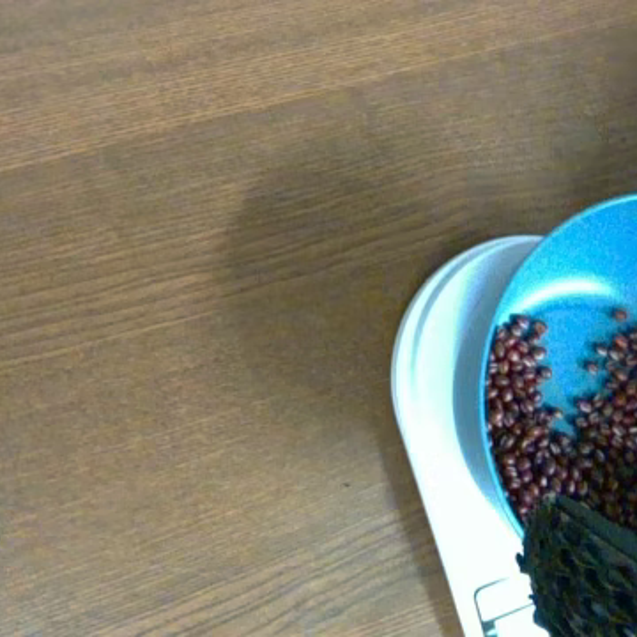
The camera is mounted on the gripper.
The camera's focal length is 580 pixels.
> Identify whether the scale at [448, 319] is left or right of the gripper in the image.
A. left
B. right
B. right
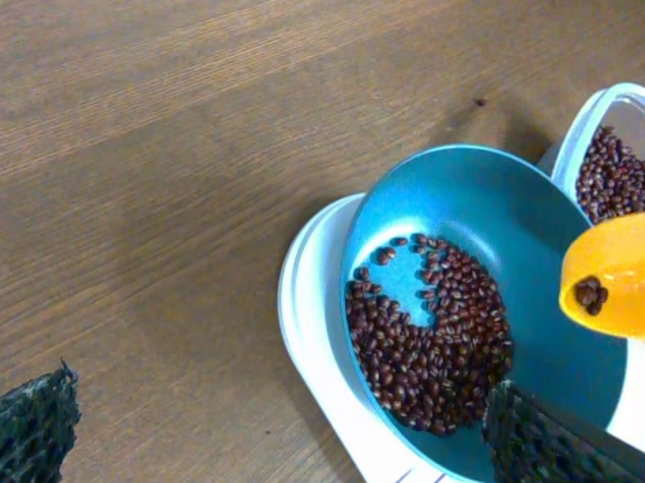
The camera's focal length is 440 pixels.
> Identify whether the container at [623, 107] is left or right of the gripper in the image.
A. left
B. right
B. right
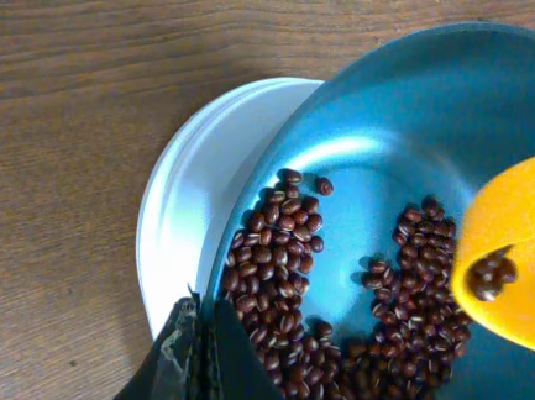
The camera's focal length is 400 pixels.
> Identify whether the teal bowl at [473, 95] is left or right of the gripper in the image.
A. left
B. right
B. right
